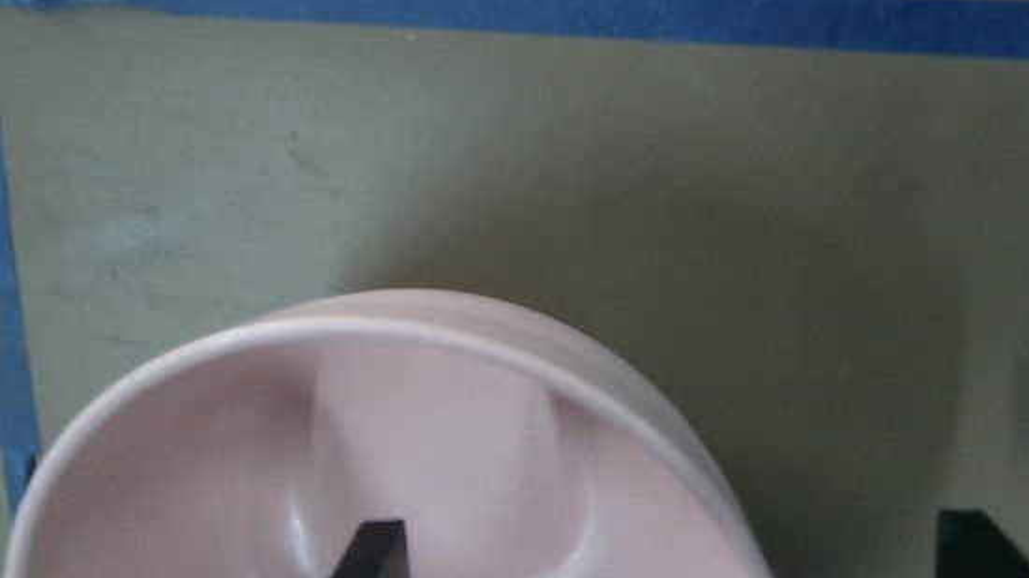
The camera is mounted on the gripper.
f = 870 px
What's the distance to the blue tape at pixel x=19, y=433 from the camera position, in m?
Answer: 0.188
